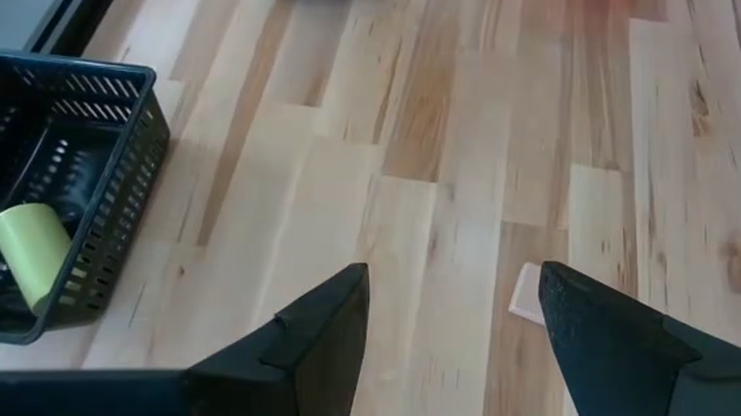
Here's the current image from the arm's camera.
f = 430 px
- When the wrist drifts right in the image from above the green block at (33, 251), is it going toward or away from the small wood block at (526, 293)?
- toward
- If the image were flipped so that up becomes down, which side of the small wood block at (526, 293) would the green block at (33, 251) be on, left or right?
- left
